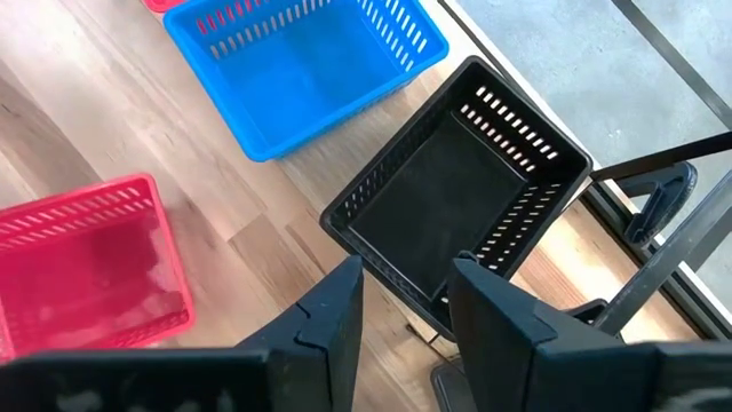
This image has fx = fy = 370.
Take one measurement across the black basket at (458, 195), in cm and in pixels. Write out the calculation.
Physical span: about 11.7 cm
Edges: (394, 137), (526, 255)
Span in pixels = sqrt((526 - 394)^2 + (255 - 137)^2) = 177 px
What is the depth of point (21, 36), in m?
0.315
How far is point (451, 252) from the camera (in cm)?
29.5
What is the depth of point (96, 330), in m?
0.288
